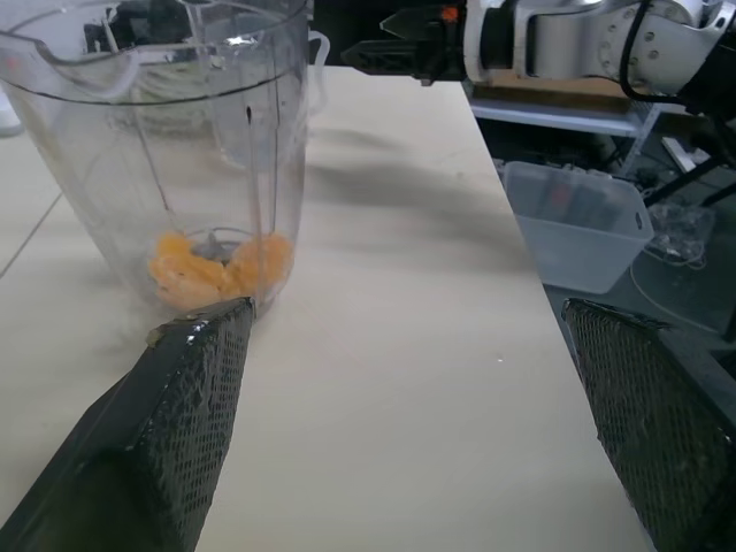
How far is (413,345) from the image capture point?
11.00 inches

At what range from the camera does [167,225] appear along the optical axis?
197 millimetres

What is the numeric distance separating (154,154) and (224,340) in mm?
116

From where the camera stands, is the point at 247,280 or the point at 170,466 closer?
the point at 170,466

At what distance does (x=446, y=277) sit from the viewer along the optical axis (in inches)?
12.80

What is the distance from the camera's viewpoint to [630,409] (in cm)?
7.6

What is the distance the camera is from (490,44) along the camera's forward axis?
338 millimetres

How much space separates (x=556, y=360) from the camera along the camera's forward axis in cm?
27.9

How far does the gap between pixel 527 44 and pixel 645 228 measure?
91.5cm

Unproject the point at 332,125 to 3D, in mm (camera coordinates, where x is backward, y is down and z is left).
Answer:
(-477, -157, 33)

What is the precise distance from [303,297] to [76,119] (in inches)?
6.77

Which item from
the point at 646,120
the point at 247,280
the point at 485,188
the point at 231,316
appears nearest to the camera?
the point at 231,316

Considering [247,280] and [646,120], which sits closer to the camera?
[247,280]

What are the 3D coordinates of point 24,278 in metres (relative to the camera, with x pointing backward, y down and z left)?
(-0.299, 0.003, 0.226)

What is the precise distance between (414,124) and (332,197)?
0.567 ft

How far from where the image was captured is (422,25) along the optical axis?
357 mm

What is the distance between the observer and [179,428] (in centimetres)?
6.4

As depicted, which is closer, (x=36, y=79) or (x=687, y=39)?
(x=36, y=79)

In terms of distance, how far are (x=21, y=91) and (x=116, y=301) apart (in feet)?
0.541

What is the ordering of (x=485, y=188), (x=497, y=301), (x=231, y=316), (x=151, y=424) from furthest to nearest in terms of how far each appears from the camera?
(x=485, y=188) → (x=497, y=301) → (x=231, y=316) → (x=151, y=424)

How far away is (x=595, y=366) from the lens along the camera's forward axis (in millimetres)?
90

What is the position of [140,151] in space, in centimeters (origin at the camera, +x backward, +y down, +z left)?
(-16.6, -4.6, 8.2)

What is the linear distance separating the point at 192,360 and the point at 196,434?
0.011 meters
